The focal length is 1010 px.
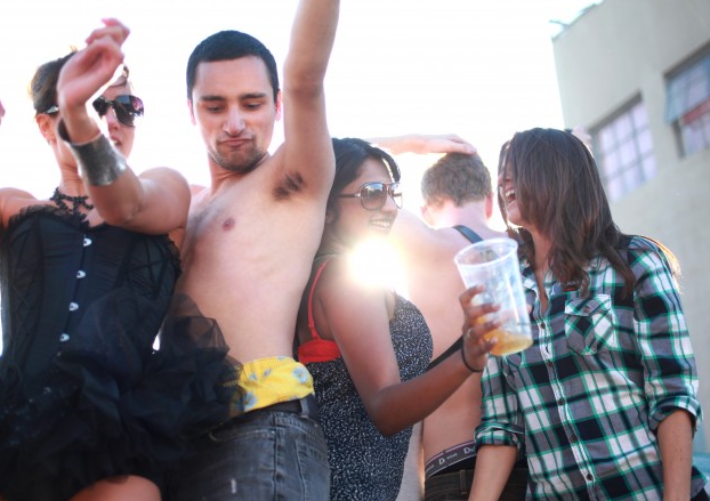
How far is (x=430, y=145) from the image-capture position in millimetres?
4320

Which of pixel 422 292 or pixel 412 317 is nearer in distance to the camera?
pixel 412 317

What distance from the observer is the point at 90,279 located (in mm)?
2509

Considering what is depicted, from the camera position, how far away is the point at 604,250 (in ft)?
10.4

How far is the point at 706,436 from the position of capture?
11897 millimetres

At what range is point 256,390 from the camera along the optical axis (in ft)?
8.20

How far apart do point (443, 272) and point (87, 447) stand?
1.96 m

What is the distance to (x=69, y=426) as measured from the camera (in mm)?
2161

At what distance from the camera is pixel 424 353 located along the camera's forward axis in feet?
10.8

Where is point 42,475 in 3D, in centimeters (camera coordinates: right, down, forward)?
(-69, 50, 221)

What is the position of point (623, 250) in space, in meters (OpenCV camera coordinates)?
(0.84, 0.00, 3.16)

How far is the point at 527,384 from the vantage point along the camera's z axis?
3.16 metres

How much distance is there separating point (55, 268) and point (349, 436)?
38.7 inches

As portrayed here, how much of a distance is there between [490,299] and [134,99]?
1.23 meters

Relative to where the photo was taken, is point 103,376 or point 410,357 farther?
point 410,357

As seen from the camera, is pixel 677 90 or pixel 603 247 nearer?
pixel 603 247

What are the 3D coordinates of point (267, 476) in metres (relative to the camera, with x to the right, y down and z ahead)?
(-0.21, 0.54, 2.42)

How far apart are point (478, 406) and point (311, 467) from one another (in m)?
1.14

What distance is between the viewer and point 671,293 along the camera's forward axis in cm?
304

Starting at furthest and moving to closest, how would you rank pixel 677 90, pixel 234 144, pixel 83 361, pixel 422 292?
pixel 677 90
pixel 422 292
pixel 234 144
pixel 83 361

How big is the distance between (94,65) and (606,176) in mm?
13062

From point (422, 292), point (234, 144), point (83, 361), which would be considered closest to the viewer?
point (83, 361)

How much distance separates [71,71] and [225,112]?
70 centimetres
